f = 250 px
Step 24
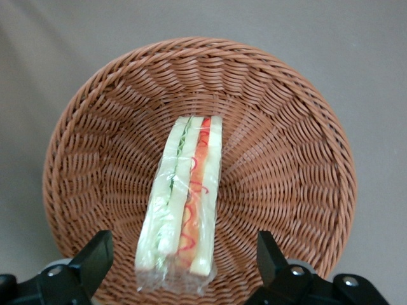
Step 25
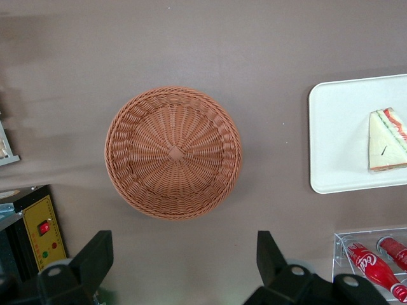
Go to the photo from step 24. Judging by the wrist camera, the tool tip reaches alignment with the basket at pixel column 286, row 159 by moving up.
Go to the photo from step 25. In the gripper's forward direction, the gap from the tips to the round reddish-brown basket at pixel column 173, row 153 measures 40.9 centimeters.
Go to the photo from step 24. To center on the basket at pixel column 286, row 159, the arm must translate right.
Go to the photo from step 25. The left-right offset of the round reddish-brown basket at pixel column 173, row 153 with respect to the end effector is 5.9 centimeters left.
